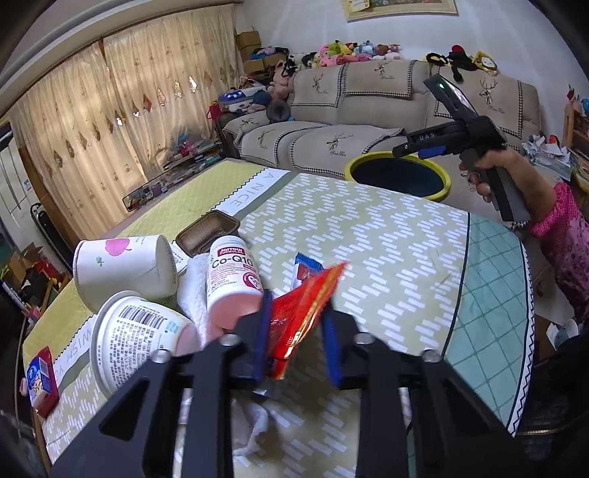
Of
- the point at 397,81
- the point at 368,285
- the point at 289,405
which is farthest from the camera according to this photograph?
the point at 397,81

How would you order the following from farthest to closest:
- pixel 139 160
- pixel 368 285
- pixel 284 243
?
pixel 139 160, pixel 284 243, pixel 368 285

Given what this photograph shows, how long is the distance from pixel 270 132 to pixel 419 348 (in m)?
1.831

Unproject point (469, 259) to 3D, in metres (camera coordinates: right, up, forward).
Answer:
(0.182, -0.016, 0.179)

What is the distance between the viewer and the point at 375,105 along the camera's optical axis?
133.0 centimetres

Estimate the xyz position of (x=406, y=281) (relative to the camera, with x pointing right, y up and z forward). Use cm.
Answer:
(10.3, -3.5, 18.3)

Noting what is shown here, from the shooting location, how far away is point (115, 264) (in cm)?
13.9

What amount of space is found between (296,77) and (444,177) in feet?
6.878

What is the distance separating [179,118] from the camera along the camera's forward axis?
218.3cm

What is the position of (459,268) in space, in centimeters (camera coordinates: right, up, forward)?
(16.3, -2.5, 17.4)

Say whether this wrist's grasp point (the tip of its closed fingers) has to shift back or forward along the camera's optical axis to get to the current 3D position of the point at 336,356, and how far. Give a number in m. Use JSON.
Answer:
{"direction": "back", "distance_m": 0.059}

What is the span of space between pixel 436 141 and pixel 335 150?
103.8 cm

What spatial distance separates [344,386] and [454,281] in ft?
0.549

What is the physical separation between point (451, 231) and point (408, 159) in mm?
343

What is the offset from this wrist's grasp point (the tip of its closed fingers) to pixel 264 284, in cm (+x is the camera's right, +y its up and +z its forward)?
(-2.6, -0.5, 8.5)

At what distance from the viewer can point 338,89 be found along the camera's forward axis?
152.9 cm

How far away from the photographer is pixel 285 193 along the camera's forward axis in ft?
1.105

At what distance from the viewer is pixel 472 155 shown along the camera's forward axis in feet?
0.687

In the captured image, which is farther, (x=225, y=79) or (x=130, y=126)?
(x=225, y=79)

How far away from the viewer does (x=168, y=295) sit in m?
0.165

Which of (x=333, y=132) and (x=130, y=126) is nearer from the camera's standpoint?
(x=333, y=132)

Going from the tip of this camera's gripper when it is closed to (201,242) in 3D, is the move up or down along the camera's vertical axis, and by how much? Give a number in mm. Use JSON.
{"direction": "up", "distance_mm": 36}

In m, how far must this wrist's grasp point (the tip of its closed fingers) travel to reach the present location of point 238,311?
0.052

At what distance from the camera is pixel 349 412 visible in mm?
117

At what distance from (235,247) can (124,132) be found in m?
2.795

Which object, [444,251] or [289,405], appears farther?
[444,251]

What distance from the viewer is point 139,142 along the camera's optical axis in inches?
79.83
